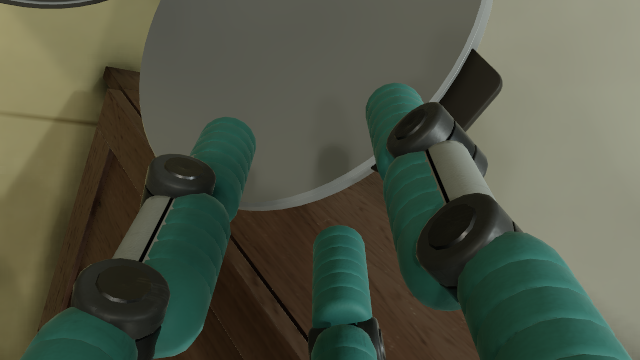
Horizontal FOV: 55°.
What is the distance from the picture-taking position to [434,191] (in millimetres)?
109

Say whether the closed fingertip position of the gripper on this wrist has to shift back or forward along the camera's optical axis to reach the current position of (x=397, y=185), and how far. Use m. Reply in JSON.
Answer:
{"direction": "back", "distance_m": 0.049}

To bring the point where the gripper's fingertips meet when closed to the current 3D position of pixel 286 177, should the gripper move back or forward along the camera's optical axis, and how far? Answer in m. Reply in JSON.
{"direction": "forward", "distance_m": 0.164}

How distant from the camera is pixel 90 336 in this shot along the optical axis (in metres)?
0.09

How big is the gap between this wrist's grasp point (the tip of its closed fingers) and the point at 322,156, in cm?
15.7

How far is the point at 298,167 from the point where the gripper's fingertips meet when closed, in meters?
0.16

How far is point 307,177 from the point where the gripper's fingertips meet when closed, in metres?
0.16

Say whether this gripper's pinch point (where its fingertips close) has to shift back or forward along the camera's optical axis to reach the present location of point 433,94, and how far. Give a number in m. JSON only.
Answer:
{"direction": "forward", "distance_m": 0.133}

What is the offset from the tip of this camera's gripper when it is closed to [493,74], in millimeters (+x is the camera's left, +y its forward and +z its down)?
(-82, 125, -53)

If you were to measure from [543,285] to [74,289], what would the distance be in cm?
6.8

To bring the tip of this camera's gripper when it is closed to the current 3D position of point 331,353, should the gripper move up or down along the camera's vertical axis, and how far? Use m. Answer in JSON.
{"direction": "down", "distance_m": 0.037}

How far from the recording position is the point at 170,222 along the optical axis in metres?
0.12

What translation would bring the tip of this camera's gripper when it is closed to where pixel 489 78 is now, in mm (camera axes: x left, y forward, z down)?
(-81, 125, -51)

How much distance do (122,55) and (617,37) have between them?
0.63 metres

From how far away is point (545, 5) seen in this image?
2.591ft

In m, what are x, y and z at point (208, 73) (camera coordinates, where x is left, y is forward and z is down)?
(0.071, 0.392, -0.068)

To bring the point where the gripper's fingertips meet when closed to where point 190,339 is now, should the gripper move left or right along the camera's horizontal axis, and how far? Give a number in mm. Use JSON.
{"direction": "left", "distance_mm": 22}

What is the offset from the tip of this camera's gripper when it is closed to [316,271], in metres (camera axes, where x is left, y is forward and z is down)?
(0.001, 0.005, 0.023)

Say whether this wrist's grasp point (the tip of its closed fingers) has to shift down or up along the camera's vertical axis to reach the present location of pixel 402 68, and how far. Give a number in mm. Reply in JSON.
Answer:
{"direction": "up", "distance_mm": 60}

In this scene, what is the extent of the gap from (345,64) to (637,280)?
0.52 m
